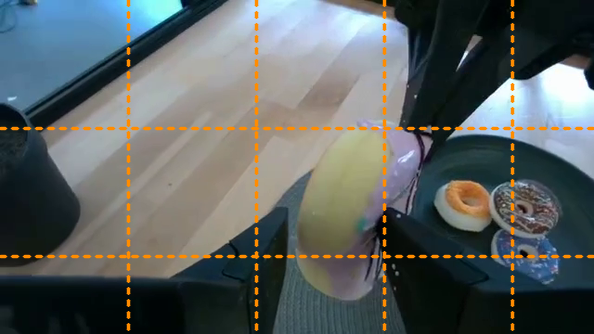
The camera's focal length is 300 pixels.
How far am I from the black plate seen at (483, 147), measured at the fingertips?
Around 272 millimetres.
